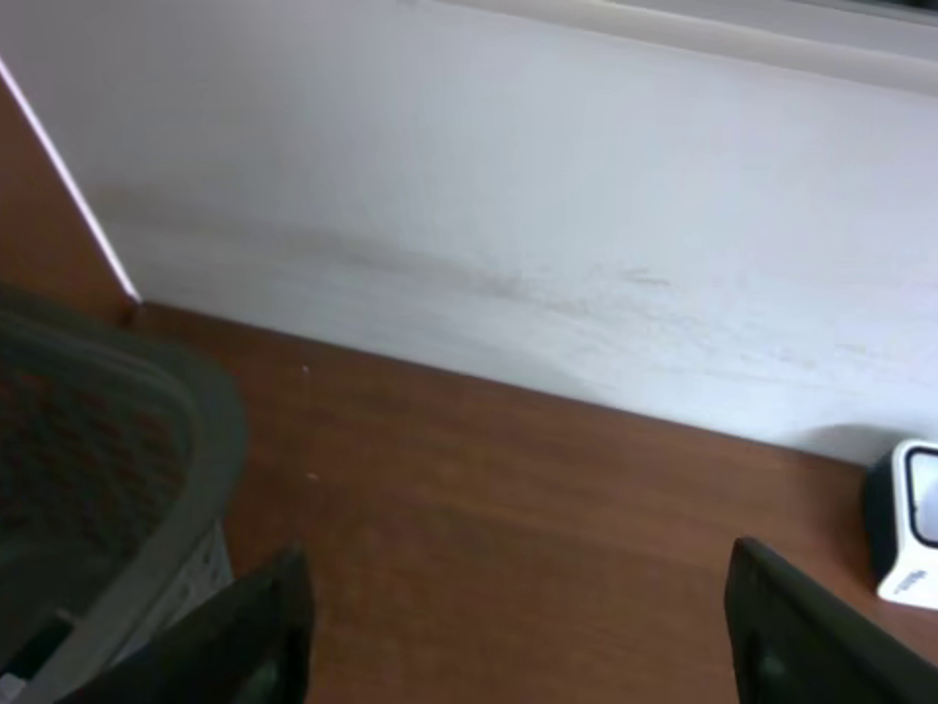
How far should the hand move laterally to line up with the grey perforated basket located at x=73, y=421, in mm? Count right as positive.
-243
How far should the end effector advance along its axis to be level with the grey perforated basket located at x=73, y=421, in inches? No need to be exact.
9
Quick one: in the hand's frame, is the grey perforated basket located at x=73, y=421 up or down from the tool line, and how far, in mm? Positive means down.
110
